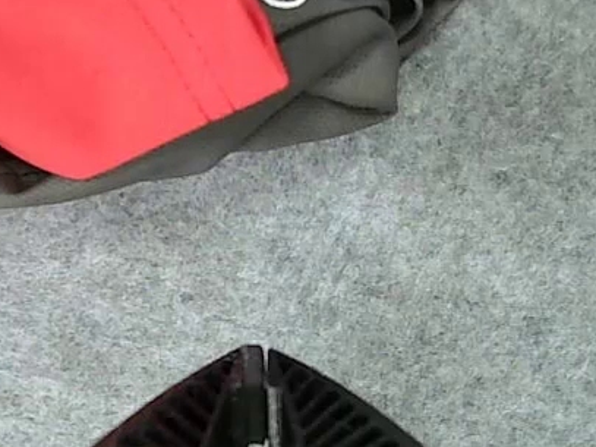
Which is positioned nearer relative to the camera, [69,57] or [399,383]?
[69,57]

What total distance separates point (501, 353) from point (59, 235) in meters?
0.152

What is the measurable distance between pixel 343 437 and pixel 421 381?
0.439 feet

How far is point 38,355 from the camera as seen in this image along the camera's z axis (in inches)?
8.89

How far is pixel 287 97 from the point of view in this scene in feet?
0.479

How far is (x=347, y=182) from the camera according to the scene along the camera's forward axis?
0.669ft

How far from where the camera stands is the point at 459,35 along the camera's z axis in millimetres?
189

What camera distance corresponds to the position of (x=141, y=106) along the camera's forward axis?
0.426 ft

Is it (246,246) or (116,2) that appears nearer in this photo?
(116,2)

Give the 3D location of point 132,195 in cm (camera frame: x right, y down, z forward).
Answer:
(-5.1, -0.9, 20.5)

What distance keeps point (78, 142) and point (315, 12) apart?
0.056 metres

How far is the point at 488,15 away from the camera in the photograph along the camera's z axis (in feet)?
0.613

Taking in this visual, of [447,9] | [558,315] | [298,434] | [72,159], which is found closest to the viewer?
[298,434]

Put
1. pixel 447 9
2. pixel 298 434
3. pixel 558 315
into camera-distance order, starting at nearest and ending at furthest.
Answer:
pixel 298 434, pixel 447 9, pixel 558 315

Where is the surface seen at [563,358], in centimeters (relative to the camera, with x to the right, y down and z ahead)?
(9.1, 4.6, 23.0)

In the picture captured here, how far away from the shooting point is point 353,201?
0.206 meters

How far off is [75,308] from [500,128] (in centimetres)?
14.6

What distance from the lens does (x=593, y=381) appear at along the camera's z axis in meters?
0.234

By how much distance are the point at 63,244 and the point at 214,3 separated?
119 millimetres

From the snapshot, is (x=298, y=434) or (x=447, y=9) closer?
(x=298, y=434)

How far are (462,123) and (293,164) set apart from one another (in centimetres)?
5.1

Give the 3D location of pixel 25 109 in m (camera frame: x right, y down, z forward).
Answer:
(-0.052, -0.022, 0.129)

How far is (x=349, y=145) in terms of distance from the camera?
0.200 metres
